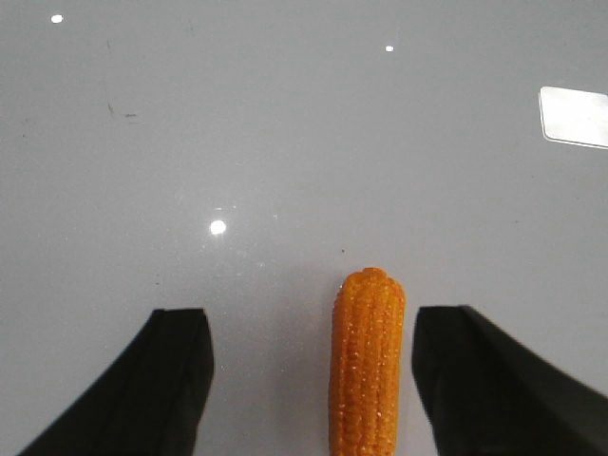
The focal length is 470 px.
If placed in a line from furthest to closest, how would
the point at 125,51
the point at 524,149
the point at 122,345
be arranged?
the point at 125,51 → the point at 524,149 → the point at 122,345

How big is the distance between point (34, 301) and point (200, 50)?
291 millimetres

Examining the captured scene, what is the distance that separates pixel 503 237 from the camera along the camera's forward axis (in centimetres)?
37.5

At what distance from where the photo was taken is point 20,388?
306 mm

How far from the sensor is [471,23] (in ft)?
1.713

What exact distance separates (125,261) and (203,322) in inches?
10.66

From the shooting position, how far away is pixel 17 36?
0.494m

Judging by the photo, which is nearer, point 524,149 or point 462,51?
point 524,149

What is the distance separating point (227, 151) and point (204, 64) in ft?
0.390

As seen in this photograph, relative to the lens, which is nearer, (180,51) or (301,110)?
(301,110)

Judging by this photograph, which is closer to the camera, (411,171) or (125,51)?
(411,171)

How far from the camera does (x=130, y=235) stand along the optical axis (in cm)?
36.9

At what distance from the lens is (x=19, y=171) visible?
0.399 meters

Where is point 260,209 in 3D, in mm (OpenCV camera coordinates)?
(-33, -6, 385)

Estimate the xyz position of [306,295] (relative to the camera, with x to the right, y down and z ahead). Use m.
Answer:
(0.004, 0.058, 0.345)

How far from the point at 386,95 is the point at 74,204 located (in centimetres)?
29.8

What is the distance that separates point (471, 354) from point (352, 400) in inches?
7.49

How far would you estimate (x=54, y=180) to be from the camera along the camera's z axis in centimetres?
39.5

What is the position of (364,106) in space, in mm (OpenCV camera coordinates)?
(61, -106, 450)

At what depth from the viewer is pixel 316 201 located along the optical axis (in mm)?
390

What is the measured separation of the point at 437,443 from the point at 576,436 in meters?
0.039

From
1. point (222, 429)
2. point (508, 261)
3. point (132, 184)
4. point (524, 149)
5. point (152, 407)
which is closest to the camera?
point (152, 407)

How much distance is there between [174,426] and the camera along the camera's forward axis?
0.082 meters
